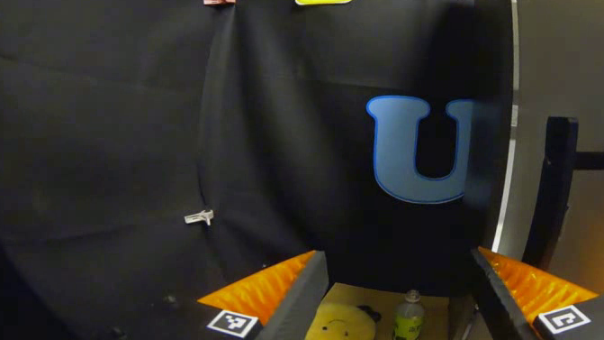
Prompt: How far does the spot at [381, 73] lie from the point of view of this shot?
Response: Roughly 67.7 cm.

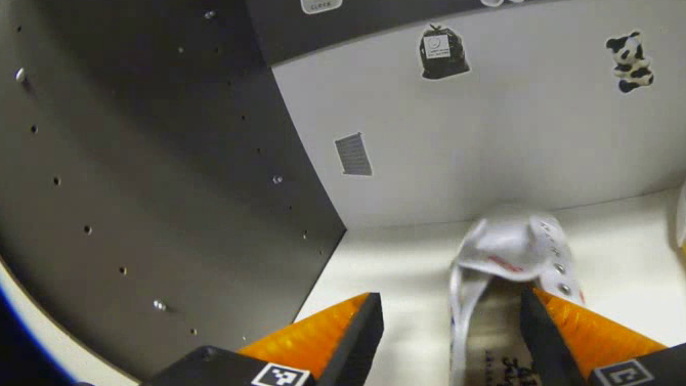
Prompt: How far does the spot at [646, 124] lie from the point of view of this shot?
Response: Roughly 16.9 cm.

